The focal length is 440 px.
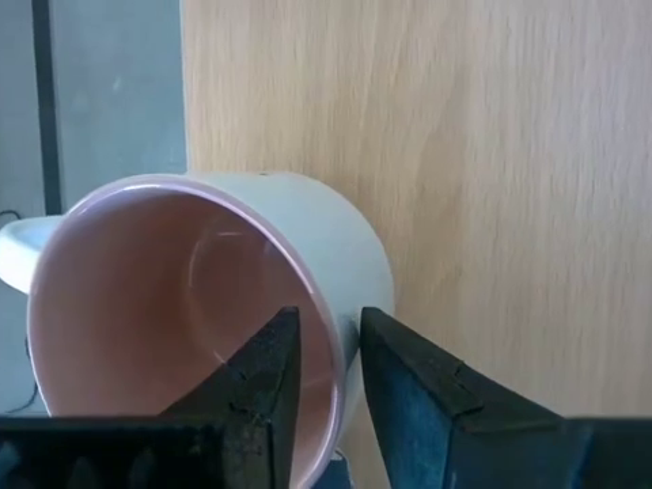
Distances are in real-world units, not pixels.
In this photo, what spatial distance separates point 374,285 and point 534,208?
7.1 cm

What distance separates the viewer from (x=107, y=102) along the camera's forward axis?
1269 millimetres

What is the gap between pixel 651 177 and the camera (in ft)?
0.512

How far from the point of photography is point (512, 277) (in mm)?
171

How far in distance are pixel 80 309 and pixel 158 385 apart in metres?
0.040

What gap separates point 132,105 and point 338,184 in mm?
1272

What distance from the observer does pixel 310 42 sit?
176mm

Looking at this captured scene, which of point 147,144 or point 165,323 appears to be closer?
point 165,323

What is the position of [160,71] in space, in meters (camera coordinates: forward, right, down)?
(1.216, -0.471, -0.493)

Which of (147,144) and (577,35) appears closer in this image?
(577,35)

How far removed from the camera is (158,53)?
3.972 ft

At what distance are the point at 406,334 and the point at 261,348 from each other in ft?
0.096

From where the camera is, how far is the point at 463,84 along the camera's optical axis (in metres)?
0.166

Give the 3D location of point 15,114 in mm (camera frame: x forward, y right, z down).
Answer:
(1355, -1017, -426)

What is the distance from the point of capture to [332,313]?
0.102m

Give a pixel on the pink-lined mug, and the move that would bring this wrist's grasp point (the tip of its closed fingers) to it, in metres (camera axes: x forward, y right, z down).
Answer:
(193,333), offset (0.061, -0.054, 0.015)

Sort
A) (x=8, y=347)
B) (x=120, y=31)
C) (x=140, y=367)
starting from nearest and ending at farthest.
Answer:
(x=140, y=367) → (x=120, y=31) → (x=8, y=347)

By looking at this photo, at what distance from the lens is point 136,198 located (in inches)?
4.75
